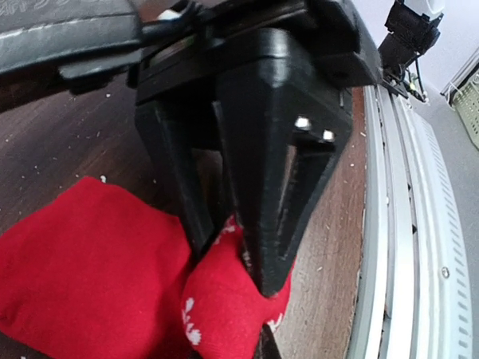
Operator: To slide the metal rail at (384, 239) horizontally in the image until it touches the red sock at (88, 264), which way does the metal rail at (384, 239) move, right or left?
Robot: left
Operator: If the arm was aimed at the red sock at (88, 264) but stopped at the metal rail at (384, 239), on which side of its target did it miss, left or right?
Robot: right
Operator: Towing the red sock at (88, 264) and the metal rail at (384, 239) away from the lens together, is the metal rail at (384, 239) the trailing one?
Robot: no
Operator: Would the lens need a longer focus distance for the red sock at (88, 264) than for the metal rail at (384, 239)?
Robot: no
